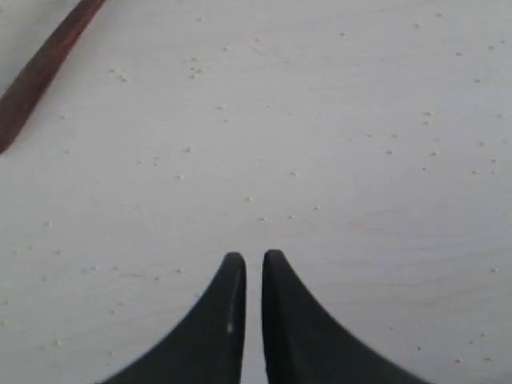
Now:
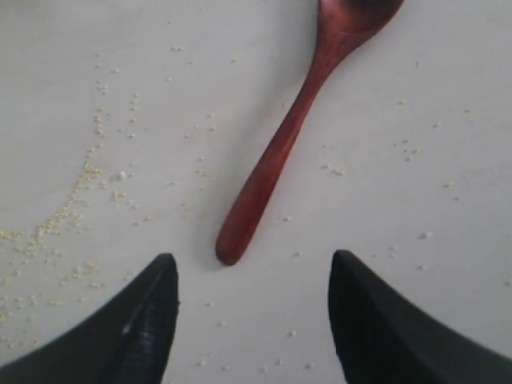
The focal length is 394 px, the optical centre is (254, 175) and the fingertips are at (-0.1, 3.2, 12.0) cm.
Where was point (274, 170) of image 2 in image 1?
[53, 63]
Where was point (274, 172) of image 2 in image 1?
[52, 66]
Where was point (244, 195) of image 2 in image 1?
[16, 86]
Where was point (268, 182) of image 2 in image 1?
[41, 77]
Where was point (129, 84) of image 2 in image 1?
out of view
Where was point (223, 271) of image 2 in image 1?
out of view
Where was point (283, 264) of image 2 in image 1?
[52, 159]
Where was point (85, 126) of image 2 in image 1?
out of view
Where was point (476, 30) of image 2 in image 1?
out of view
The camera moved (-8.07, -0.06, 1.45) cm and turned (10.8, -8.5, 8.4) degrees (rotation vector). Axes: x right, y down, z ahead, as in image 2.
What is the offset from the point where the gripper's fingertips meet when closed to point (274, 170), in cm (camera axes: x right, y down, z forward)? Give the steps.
In image 1: (53, 63)
Lens distortion: small
Without the rotation = (53, 63) rotated by (-10.8, 8.5, -8.4) degrees = (119, 168)
Shift in x = 119 - 274 = -155 px
Pixels from centre = 119 - 254 = -135 px
Depth = (focal length * move right - pixels from centre * move ahead) / shift = (394 * (-8.07) - (-135) * 1.45) / (-155) = (-3179.58 - (-195.75)) / (-155) = -2983.83 / (-155) = 19.3 cm
Right of the camera = (x - centre x) * depth / focal length = (274 - 254) * 19.3 / 394 = 1.0 cm
Down from the camera = (y - centre y) * depth / focal length = (170 - 175) * 19.3 / 394 = -0.2 cm
From the fingertips = (right, down, depth) - fingertips = (1.0, -0.2, 19.3) - (-0.1, 3.2, 12.0) = (1.1, -3.4, 7.3) cm
Between the fingers? no
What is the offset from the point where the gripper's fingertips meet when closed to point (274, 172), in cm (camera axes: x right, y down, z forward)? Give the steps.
In image 1: (52, 66)
Lens distortion: small
Without the rotation = (52, 66) rotated by (-10.8, 8.5, -8.4) degrees = (118, 171)
Shift in x = 118 - 274 = -156 px
Pixels from centre = 118 - 254 = -136 px
Depth = (focal length * move right - pixels from centre * move ahead) / shift = (394 * (-8.07) - (-136) * 1.45) / (-156) = (-3179.58 - (-197.2)) / (-156) = -2982.38 / (-156) = 19.1 cm
Right of the camera = (x - centre x) * depth / focal length = (274 - 254) * 19.1 / 394 = 1.0 cm
Down from the camera = (y - centre y) * depth / focal length = (172 - 175) * 19.1 / 394 = -0.1 cm
From the fingertips = (right, down, depth) - fingertips = (1.0, -0.1, 19.1) - (-0.1, 3.2, 12.0) = (1.1, -3.3, 7.1) cm
Between the fingers? no
